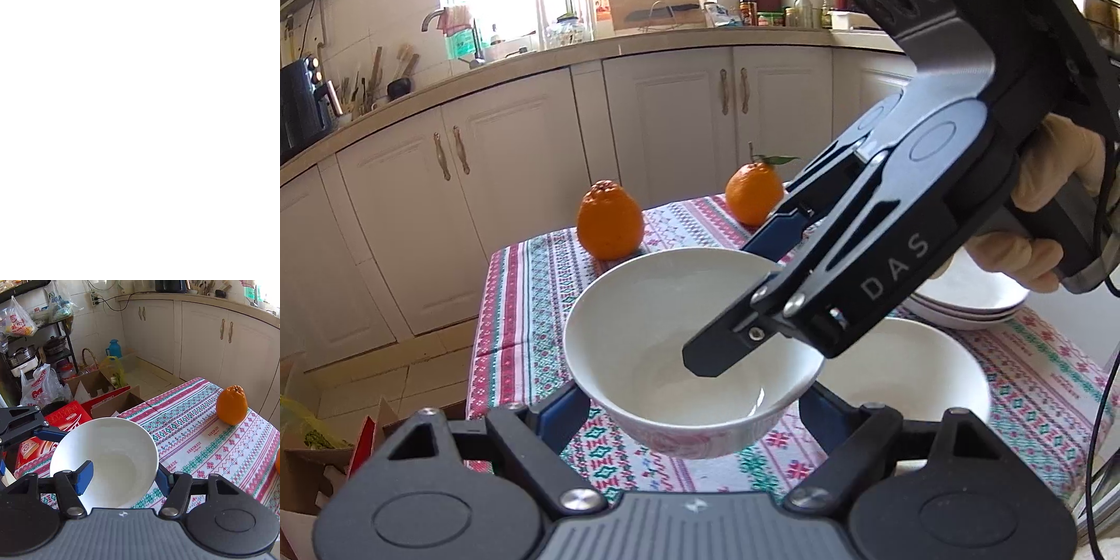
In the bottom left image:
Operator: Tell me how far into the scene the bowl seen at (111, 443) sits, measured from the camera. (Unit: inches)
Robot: 6.9
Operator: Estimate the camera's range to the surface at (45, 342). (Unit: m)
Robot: 1.210
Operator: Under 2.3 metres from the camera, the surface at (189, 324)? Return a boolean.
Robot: true
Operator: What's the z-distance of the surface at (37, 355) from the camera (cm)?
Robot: 106.1
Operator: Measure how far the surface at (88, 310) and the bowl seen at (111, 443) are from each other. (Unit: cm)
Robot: 166.1
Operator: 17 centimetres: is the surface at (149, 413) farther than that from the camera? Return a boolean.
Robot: true
